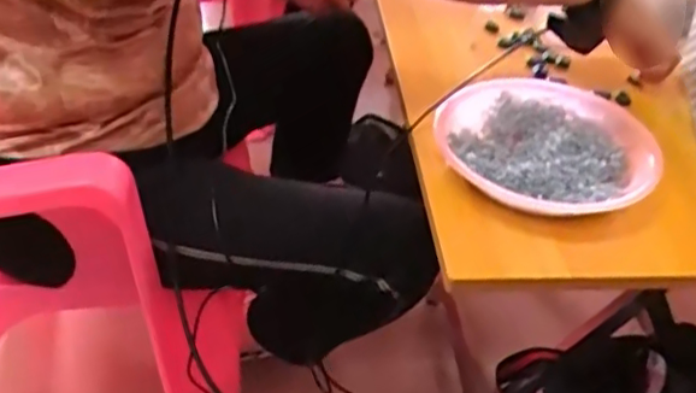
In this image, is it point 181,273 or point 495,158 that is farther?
point 181,273

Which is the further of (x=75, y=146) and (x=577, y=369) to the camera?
(x=577, y=369)

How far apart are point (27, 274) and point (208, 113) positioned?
255 millimetres

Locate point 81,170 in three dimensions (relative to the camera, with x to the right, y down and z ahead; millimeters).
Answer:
(-238, -23, 645)

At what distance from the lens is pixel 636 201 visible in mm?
603

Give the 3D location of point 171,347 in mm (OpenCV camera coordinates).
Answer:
(-200, 171, 821)

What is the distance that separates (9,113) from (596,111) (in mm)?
548

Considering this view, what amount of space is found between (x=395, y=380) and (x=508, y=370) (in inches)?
14.55

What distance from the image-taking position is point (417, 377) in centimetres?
125.6

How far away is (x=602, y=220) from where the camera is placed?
603mm

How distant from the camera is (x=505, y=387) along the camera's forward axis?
935 mm

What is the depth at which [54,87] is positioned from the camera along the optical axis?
64.2cm

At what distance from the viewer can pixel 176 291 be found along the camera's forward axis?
2.493 feet

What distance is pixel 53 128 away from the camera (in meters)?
0.672

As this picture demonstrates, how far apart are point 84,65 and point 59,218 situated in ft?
0.465

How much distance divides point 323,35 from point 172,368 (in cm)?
46.0

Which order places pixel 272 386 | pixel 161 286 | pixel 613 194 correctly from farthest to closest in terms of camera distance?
pixel 272 386
pixel 161 286
pixel 613 194

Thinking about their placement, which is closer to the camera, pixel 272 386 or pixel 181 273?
pixel 181 273

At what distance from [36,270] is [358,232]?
0.334 m

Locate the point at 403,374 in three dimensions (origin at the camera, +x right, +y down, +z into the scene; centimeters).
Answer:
(9.7, 30.7, 125.1)

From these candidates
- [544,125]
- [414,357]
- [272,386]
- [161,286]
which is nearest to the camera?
[544,125]

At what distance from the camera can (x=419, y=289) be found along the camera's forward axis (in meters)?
0.782

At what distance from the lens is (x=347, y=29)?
0.934 meters
